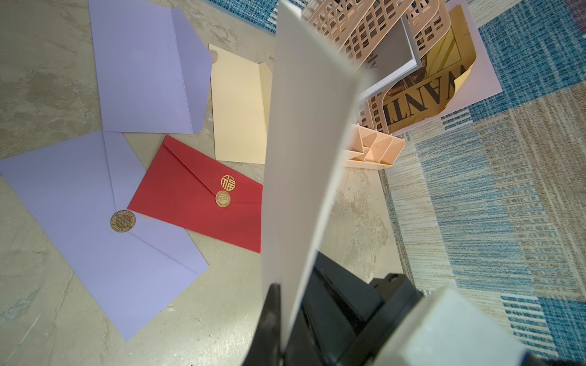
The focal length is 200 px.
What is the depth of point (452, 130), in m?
0.564
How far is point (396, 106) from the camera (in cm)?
55.9
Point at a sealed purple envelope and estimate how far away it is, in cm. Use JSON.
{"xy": [79, 222], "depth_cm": 22.6}
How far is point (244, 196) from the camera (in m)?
0.354
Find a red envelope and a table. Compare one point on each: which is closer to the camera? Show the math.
Red envelope: at (196, 196), depth: about 30.7 cm
Table: at (47, 79), depth: about 23.9 cm
Comparison: 23.9 < 30.7
Closer: table
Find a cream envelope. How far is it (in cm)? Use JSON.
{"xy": [237, 104], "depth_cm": 39.2}
